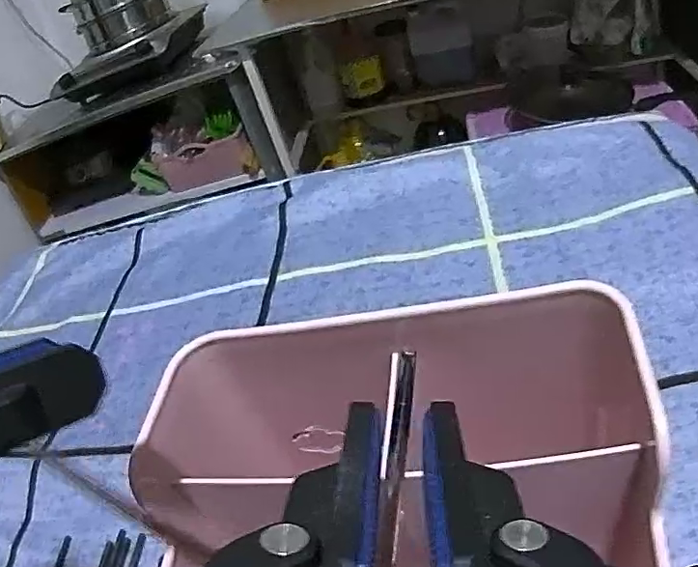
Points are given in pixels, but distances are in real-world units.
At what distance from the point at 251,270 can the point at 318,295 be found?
7.8 cm

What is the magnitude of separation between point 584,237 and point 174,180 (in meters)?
1.108

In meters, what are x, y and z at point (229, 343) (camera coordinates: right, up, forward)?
(-0.041, -0.020, 0.199)

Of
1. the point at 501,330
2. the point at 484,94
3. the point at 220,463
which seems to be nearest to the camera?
the point at 501,330

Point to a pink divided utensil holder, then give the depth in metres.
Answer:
[536,322], 0.173 metres

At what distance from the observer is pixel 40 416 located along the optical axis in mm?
122

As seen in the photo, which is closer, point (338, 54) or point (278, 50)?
point (278, 50)

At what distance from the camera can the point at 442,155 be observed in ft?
1.681

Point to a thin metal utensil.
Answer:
(398, 428)

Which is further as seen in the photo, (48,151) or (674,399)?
(48,151)

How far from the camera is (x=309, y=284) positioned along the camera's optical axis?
0.438m

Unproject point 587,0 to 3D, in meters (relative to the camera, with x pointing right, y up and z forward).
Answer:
(0.567, 0.687, 1.239)

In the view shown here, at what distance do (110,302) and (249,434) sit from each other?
0.348m

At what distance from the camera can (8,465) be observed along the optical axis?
382 millimetres

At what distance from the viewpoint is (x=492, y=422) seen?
0.643ft

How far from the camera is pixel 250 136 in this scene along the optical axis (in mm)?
1252

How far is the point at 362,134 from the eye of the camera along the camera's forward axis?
5.239ft

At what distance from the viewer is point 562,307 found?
0.554ft

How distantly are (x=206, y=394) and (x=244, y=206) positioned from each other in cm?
37.2
